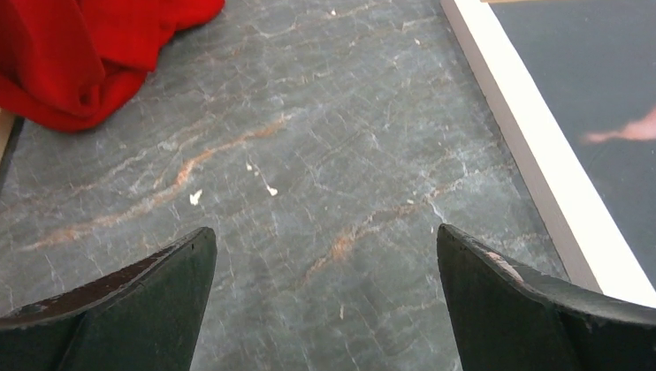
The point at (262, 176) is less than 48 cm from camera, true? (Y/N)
Y

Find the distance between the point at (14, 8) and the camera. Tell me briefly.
16.2 cm, roughly.

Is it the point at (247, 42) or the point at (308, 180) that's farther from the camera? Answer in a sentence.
That would be the point at (247, 42).

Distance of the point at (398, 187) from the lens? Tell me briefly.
Estimated at 23.9 cm.

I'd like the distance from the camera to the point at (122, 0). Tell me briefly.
Approximately 28.5 cm.

